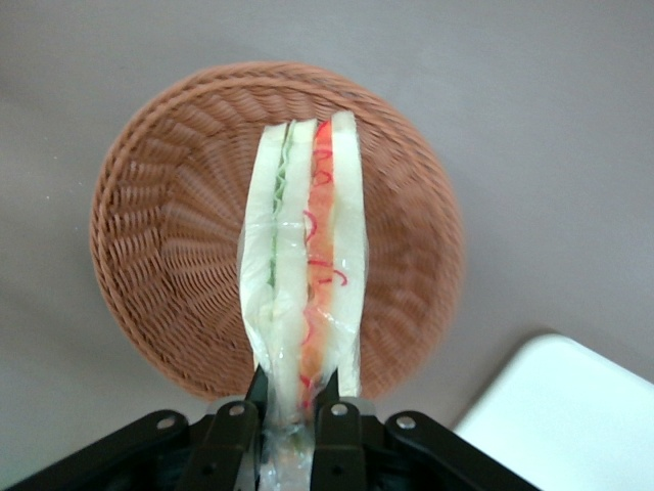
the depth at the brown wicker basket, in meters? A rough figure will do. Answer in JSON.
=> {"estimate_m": 0.34}
